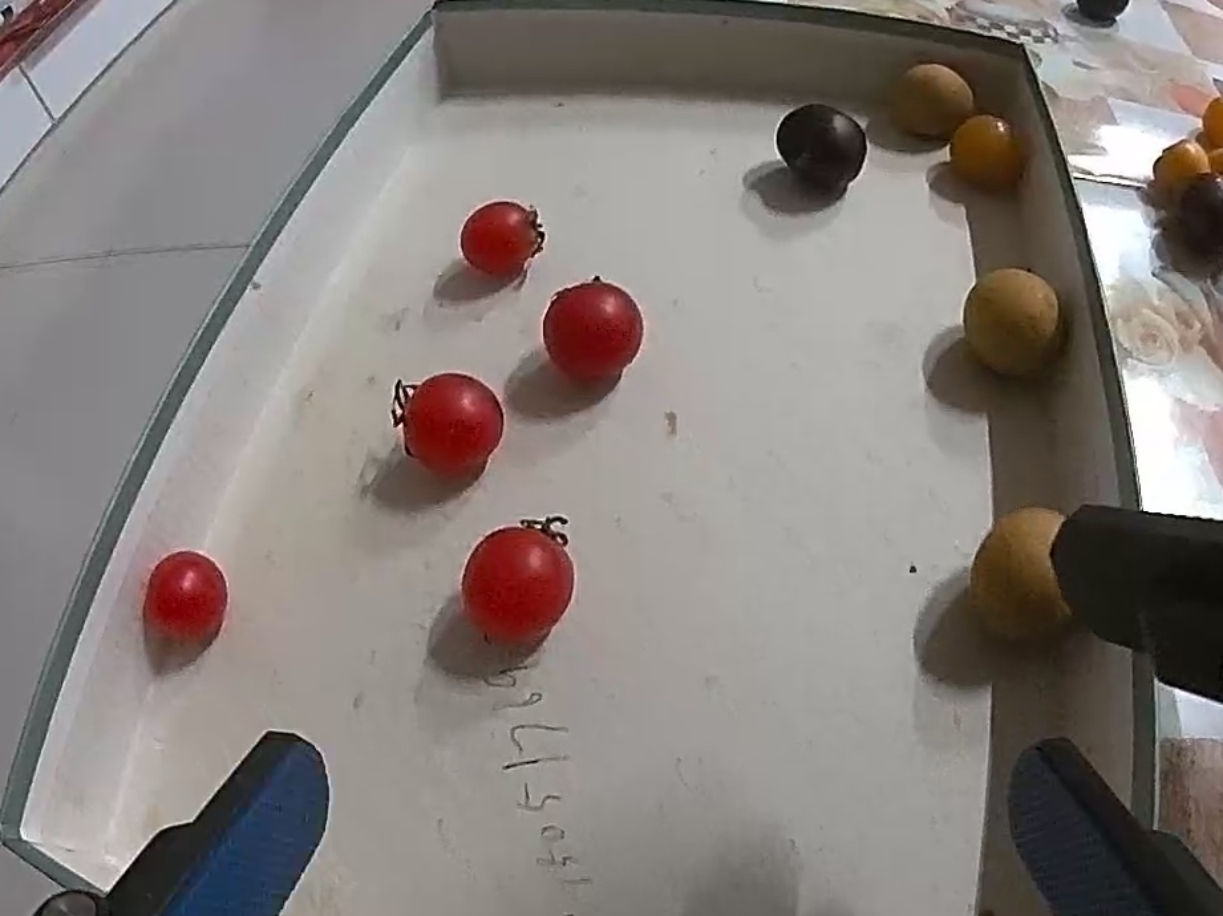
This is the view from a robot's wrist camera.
Supposing the image were spun a quarter turn four times, would the orange-yellow fruit near (983, 152) lie to the right or left of the small red tomato near (518, 578)? right
Cutting the print down the middle and keeping only the right piece, would you still have most of the orange-yellow fruit near (983, 152)? yes
Suppose a depth-based mist overlay is applied to the picture. Which of the orange-yellow fruit near (983, 152) or the small red tomato near (518, 578) would be hidden more by the mist? the orange-yellow fruit
